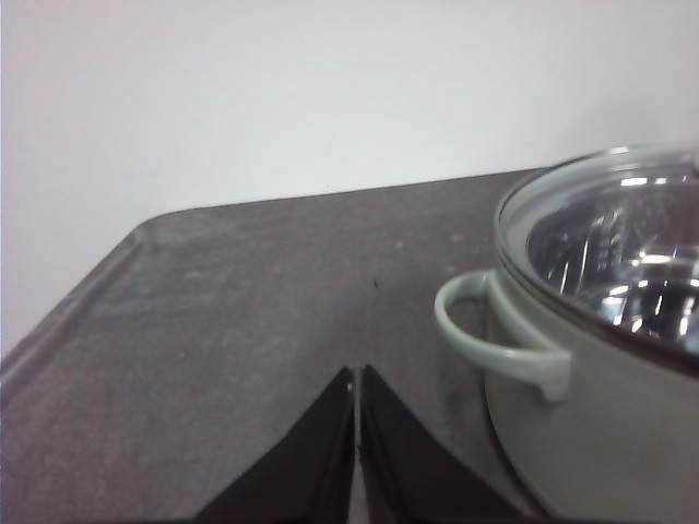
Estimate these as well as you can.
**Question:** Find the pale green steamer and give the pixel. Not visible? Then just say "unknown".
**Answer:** (613, 361)

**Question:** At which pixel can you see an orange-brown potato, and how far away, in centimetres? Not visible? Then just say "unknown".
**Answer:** unknown

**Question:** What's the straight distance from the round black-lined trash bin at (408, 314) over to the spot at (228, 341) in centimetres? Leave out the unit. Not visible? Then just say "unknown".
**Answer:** unknown

